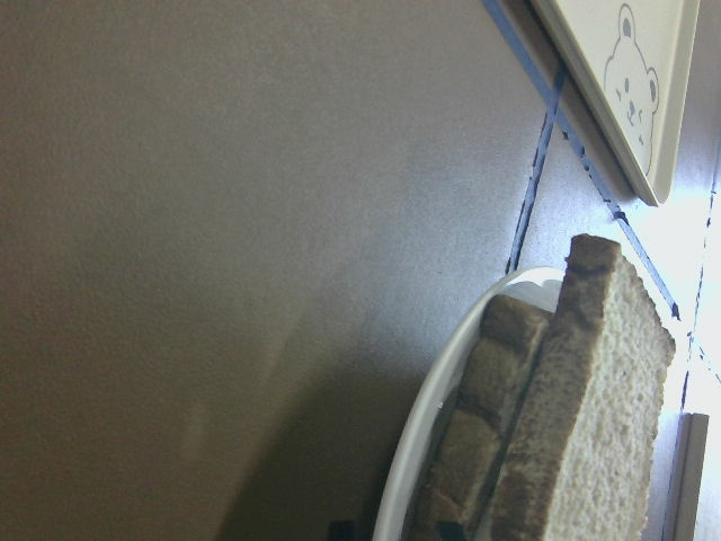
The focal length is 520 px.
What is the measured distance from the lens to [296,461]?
6.21 inches

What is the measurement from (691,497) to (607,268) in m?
0.498

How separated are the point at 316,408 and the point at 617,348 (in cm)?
9.9

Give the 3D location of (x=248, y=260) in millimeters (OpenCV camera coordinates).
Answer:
(-30, -3, 142)

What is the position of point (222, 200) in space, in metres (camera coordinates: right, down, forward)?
(-0.036, -0.019, 0.135)

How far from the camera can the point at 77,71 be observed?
10.9 centimetres

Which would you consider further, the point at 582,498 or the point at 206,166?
the point at 582,498

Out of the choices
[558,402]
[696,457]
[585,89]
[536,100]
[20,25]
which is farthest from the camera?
[696,457]

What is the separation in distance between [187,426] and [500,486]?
3.43 inches

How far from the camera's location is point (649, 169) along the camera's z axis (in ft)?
1.310

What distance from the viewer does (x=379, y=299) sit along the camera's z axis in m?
0.181

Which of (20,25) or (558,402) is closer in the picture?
(20,25)

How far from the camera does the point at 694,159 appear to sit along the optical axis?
0.516 metres

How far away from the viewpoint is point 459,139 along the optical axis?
214mm

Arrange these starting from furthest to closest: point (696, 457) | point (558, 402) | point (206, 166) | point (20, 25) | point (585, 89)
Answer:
point (696, 457), point (585, 89), point (558, 402), point (206, 166), point (20, 25)

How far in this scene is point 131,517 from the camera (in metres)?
0.121

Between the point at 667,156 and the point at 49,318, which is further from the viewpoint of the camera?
the point at 667,156

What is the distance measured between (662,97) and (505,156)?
267mm

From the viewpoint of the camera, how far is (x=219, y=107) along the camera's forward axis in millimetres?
134

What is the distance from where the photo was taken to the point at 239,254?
0.459 feet

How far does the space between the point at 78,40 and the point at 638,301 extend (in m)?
0.180

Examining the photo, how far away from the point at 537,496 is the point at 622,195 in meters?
0.283

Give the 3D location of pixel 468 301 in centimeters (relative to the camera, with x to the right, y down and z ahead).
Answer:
(4.6, 1.2, 22.4)
